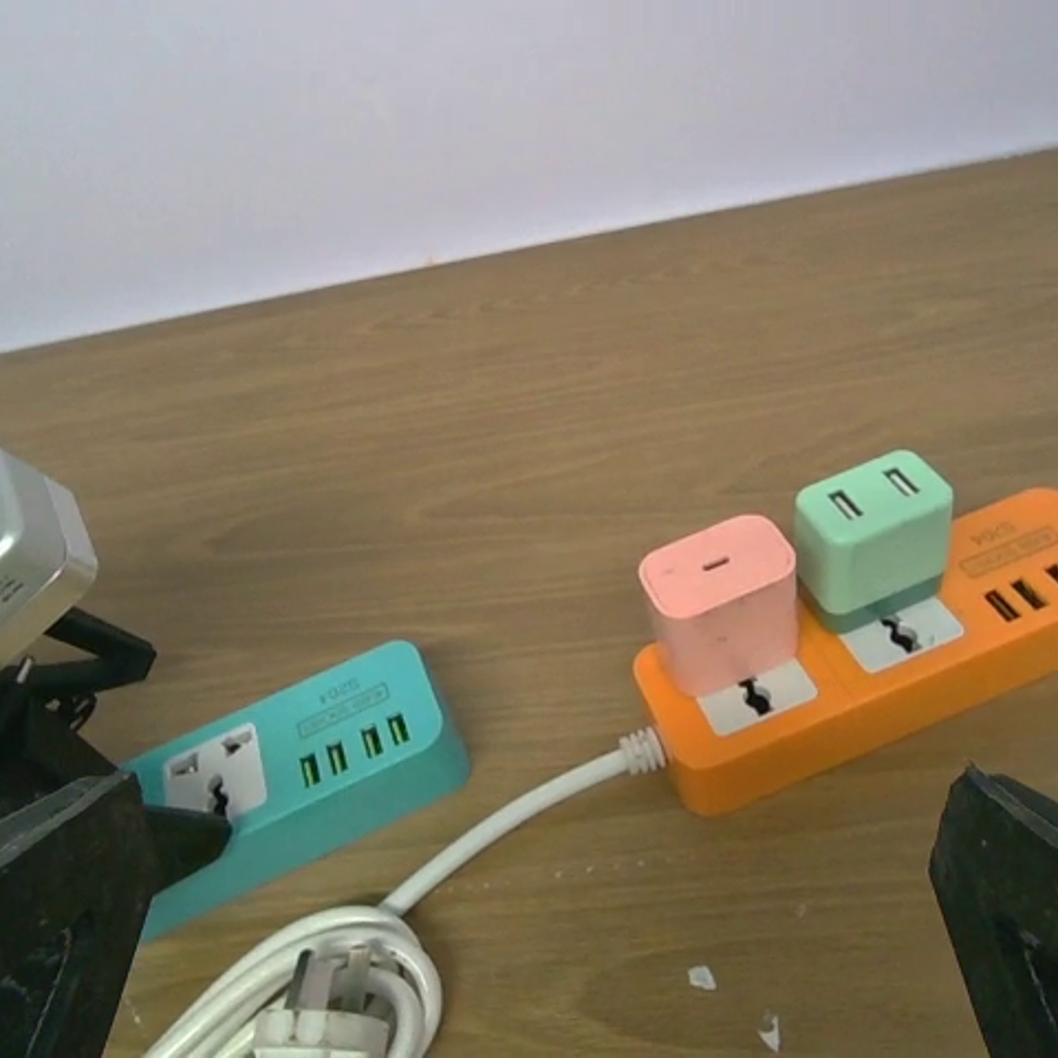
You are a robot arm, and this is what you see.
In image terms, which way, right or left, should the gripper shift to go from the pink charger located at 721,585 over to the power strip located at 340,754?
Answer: Left
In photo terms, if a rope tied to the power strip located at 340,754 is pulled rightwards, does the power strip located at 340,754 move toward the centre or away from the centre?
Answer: Toward the centre
